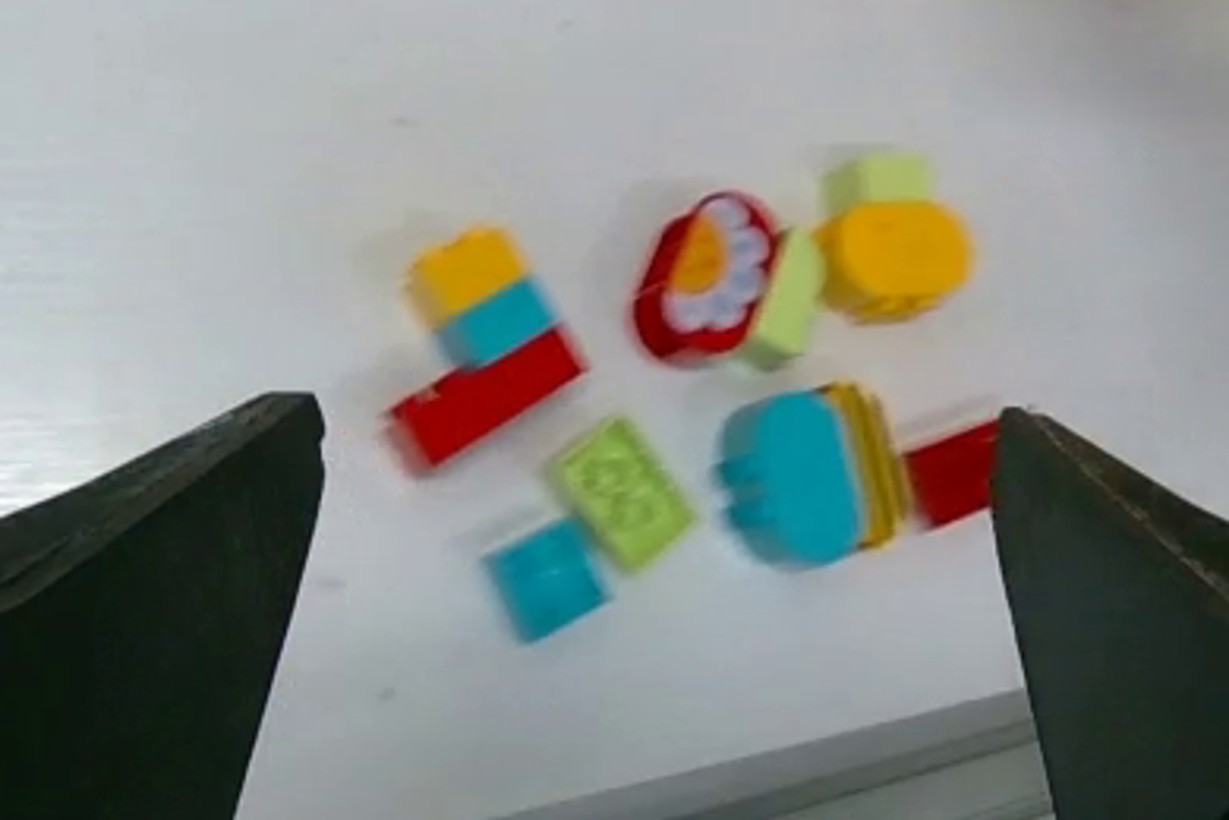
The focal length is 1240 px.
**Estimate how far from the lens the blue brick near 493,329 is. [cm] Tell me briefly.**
It's 40.5 cm away.

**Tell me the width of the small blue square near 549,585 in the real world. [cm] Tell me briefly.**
I'd say 3.1 cm.

